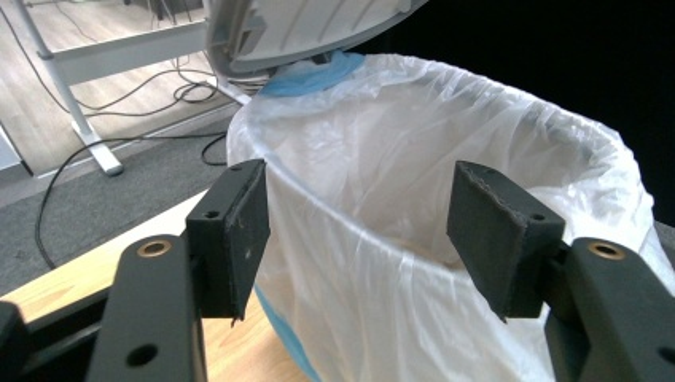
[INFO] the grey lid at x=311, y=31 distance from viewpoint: 22.2 centimeters
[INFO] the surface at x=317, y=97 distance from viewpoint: 24.0 centimeters
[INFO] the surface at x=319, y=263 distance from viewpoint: 16.3 centimeters
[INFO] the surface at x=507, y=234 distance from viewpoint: 8.1 centimeters
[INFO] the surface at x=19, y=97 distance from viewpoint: 186.7 centimeters
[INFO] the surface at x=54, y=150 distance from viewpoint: 156.2 centimeters
